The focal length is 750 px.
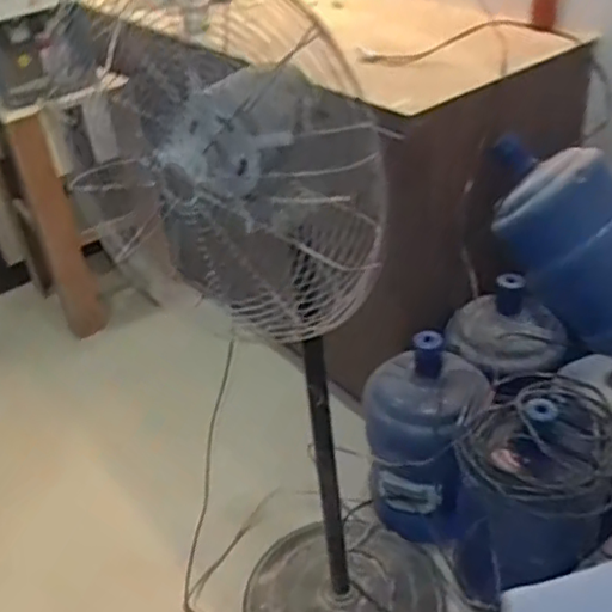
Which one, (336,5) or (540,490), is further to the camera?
(336,5)

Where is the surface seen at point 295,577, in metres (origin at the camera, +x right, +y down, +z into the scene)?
(-0.021, 0.548, 1.509)

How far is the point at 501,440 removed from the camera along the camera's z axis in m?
1.379

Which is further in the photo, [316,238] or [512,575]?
[512,575]

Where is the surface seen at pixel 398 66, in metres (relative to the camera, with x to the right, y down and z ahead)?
(0.195, -0.506, 1.604)

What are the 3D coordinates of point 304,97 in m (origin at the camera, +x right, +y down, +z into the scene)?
(-0.003, -0.292, 1.056)

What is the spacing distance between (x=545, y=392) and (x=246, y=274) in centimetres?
67.1

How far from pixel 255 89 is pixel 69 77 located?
52.69 inches

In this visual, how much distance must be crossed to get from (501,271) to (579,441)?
44.3 centimetres

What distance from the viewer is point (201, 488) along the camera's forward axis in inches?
64.59

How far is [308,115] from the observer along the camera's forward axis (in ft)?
3.455

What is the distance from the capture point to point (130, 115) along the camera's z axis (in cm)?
111.0

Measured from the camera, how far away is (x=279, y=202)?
3.499 ft

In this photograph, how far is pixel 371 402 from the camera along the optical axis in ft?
5.025

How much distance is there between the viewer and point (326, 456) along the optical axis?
1298 millimetres

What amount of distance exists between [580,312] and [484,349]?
203 millimetres

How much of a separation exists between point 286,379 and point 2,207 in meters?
1.375

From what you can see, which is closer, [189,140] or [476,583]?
[189,140]

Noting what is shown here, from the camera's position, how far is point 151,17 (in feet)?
6.298

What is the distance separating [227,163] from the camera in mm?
1016

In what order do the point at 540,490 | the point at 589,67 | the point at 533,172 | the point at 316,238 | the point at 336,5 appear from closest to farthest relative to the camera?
the point at 316,238, the point at 540,490, the point at 533,172, the point at 589,67, the point at 336,5

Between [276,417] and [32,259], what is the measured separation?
1.257m

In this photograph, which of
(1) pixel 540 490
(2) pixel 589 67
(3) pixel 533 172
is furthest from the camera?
(2) pixel 589 67
